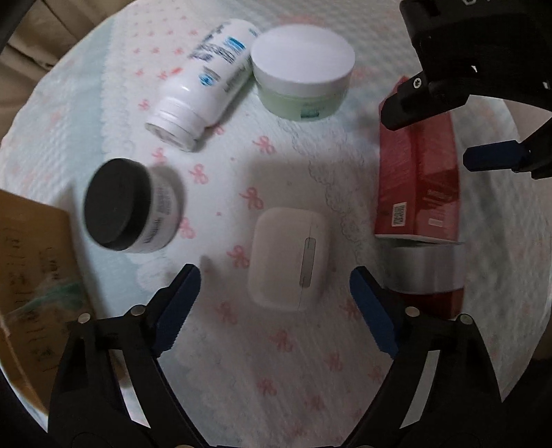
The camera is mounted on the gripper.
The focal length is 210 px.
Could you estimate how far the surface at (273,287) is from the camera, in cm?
10.9
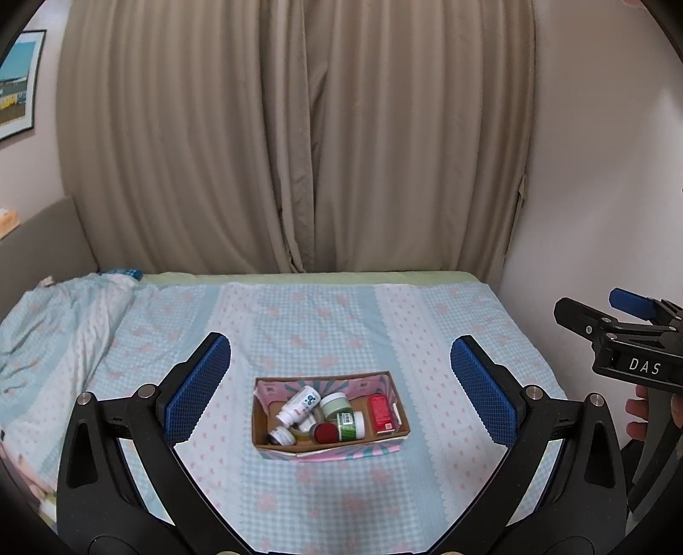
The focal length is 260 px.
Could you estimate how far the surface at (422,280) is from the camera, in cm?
108.1
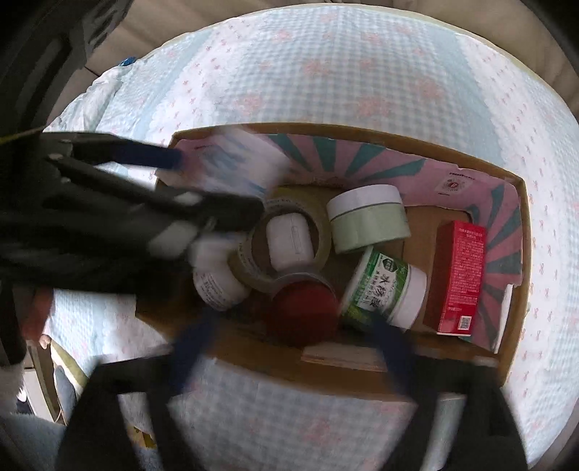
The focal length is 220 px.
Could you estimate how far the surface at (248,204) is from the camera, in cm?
10.3
